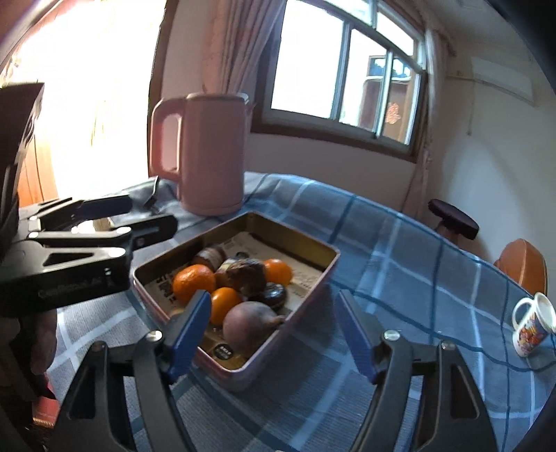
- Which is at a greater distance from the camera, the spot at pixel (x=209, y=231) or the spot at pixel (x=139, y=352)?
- The spot at pixel (x=209, y=231).
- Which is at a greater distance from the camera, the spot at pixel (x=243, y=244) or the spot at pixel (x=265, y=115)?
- The spot at pixel (x=265, y=115).
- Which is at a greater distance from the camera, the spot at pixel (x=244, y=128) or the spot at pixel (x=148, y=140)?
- The spot at pixel (x=148, y=140).
